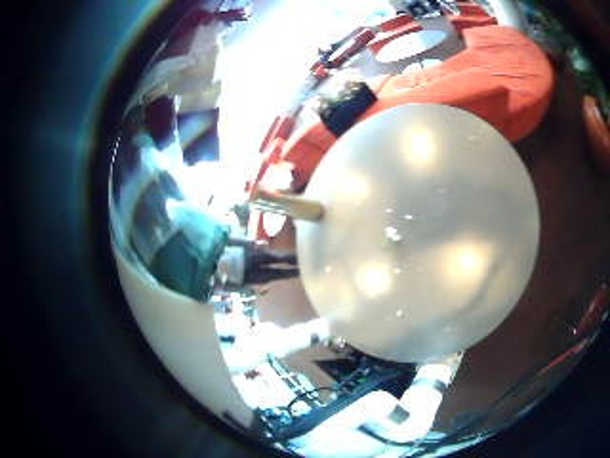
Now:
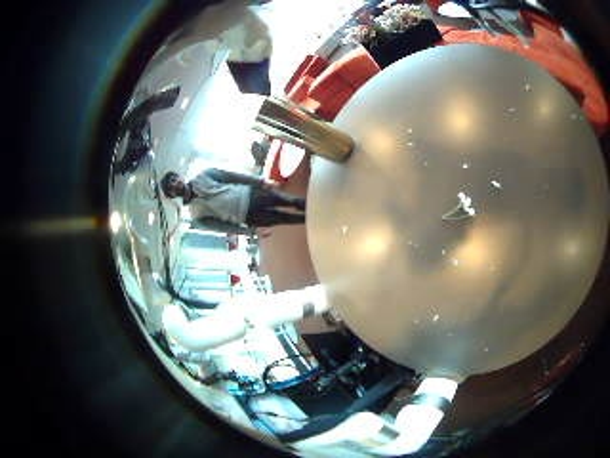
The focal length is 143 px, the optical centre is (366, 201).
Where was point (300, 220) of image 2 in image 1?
[293, 273]
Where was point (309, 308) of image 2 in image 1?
[315, 337]
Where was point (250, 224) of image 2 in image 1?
[249, 282]
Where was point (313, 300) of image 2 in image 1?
[317, 330]
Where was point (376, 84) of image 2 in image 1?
[331, 161]
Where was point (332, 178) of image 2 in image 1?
[313, 234]
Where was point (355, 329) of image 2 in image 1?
[357, 345]
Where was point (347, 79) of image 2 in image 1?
[313, 142]
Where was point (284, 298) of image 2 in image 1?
[294, 331]
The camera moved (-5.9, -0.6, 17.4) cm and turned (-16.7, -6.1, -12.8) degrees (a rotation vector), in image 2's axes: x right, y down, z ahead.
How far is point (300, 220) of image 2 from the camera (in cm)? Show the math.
Match in image 1: (293, 273)
Lens distortion: too large to triangulate
Depth by eye ≈ 136.0 cm
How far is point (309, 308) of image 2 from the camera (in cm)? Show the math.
Match in image 1: (315, 337)
Lens distortion: too large to triangulate
Depth by eye ≈ 35.5 cm
